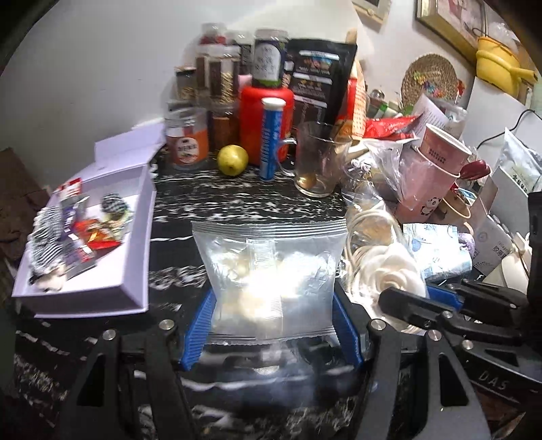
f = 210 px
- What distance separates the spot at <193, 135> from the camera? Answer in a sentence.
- The distance between the lens and the spot at <193, 135> is 33 centimetres.
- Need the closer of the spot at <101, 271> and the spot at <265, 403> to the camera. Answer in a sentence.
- Measured from the camera, the closer of the spot at <101, 271> and the spot at <265, 403> is the spot at <265, 403>.
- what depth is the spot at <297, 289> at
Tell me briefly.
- The spot at <297, 289> sits 11 centimetres from the camera.
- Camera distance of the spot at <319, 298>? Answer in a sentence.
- The spot at <319, 298> appears at a camera distance of 11 centimetres.
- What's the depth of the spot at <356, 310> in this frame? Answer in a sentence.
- The camera is separated from the spot at <356, 310> by 8 centimetres.
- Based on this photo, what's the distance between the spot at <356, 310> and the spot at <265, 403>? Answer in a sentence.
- A straight line from the spot at <356, 310> to the spot at <265, 403> would be 14 centimetres long.
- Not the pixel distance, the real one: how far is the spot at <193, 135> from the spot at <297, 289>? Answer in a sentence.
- The actual distance between the spot at <193, 135> and the spot at <297, 289> is close to 34 centimetres.
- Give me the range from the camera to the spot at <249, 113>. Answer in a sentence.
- The z-distance from the camera to the spot at <249, 113> is 33 centimetres.
